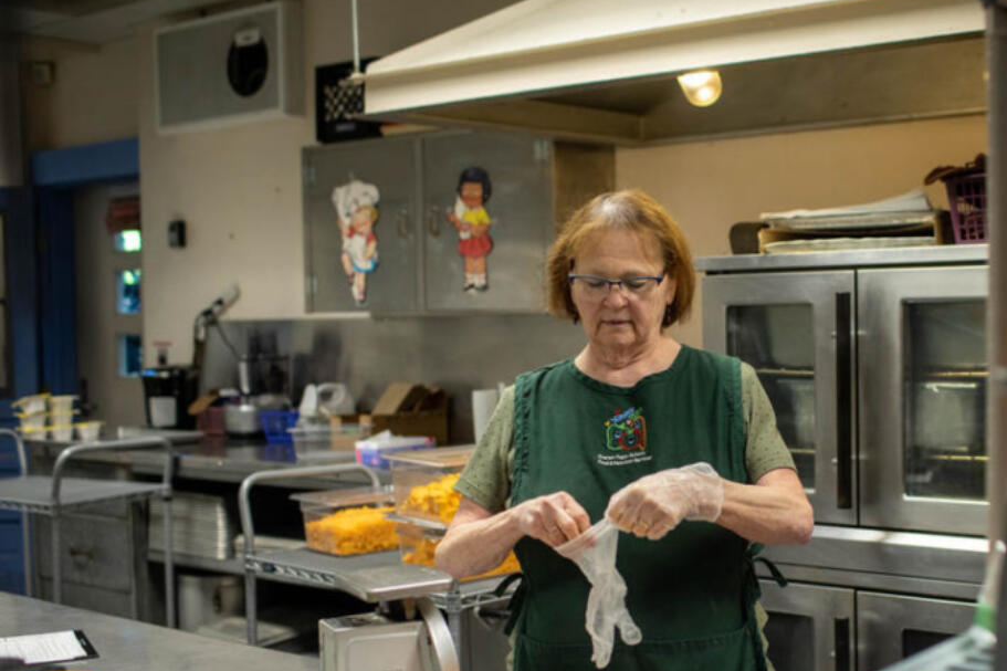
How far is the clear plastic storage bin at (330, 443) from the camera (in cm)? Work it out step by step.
Edges: (290, 436), (369, 435)
Physical size ≈ 34.8 cm
Size in pixels = √((369 - 290)² + (436 - 435)²) = 79 px
Focal length ≈ 1360 px
Distance from the camera = focal length × physical size / size in pixels = 1360 × 34.8 / 79 = 599.1 cm
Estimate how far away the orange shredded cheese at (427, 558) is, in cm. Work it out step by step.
Edges: (403, 548), (518, 572)
Physical size ≈ 33.0 cm
Size in pixels = √((518 - 403)² + (572 - 548)²) = 117 px
Distance from the camera = focal length × physical size / size in pixels = 1360 × 33.0 / 117 = 383.6 cm
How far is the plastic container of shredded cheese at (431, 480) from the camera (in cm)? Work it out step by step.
Edges: (389, 456), (471, 456)
Physical size ≈ 23.2 cm
Size in pixels = 471 - 389 = 82 px
Distance from the camera = focal length × physical size / size in pixels = 1360 × 23.2 / 82 = 384.8 cm
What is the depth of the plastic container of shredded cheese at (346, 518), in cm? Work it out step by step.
Edges: (303, 531), (395, 521)
Physical size ≈ 28.4 cm
Size in pixels = √((395 - 303)² + (531 - 521)²) = 93 px
Distance from the camera = focal length × physical size / size in pixels = 1360 × 28.4 / 93 = 415.3 cm
